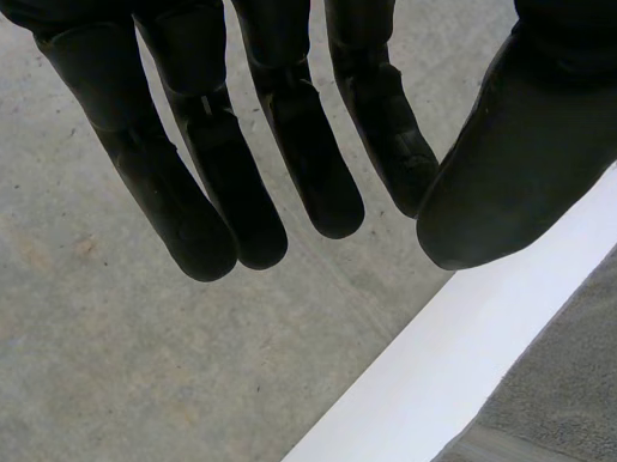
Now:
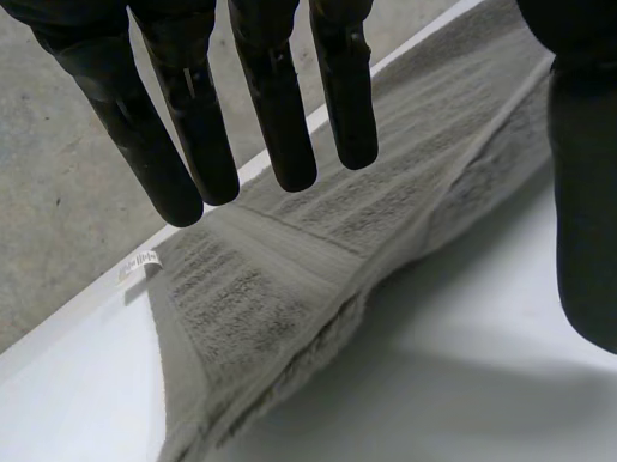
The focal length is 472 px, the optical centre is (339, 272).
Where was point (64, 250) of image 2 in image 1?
[264, 429]
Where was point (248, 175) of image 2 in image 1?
[409, 350]
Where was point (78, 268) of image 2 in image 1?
[275, 443]
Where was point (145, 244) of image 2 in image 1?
[326, 417]
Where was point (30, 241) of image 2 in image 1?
[240, 425]
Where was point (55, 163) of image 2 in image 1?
[255, 358]
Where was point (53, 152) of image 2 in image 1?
[254, 349]
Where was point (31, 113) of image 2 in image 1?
[238, 321]
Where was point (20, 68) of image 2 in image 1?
[231, 289]
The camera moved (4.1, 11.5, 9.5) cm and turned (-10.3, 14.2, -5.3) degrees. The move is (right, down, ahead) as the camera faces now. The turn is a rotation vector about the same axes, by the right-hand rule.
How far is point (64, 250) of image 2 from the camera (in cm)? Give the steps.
In image 1: (264, 429)
Lens distortion: small
Corrected for the turn = (264, 429) rotated by (10.3, -14.2, 5.3) degrees = (131, 334)
Disparity in y = 334 − 250 = 84 px
Pixels from centre = 334 − 272 = 62 px
Depth = (focal length × move down − pixels from centre × move ahead) ÷ disparity = (472 × 11.5 − 62 × 9.5) ÷ 84 = (5428 − 589) ÷ 84 = 4839 ÷ 84 = 57.6 cm
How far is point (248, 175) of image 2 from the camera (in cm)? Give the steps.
In image 1: (409, 350)
Lens distortion: small
Corrected for the turn = (409, 350) rotated by (10.3, -14.2, 5.3) degrees = (288, 265)
Disparity in y = 265 − 175 = 90 px
Pixels from centre = 265 − 272 = -7 px
Depth = (focal length × move down − pixels from centre × move ahead) ÷ disparity = (472 × 11.5 − (-7) × 9.5) ÷ 90 = (5428 − (-66.5)) ÷ 90 = 5494.5 ÷ 90 = 61.0 cm
